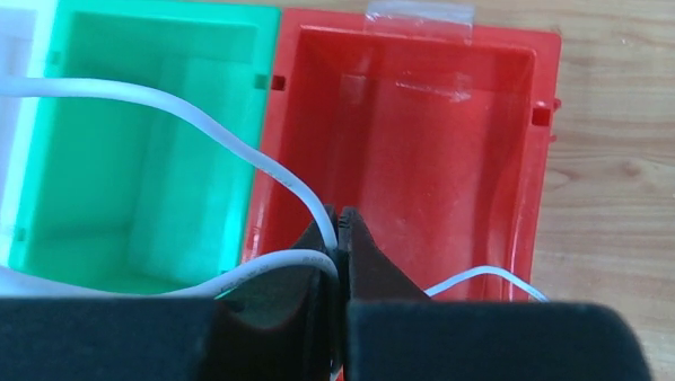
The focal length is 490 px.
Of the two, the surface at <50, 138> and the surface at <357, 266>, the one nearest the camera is the surface at <357, 266>.
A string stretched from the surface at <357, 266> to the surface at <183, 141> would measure 24.3 cm.
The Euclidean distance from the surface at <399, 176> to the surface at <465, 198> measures 3.9 cm.
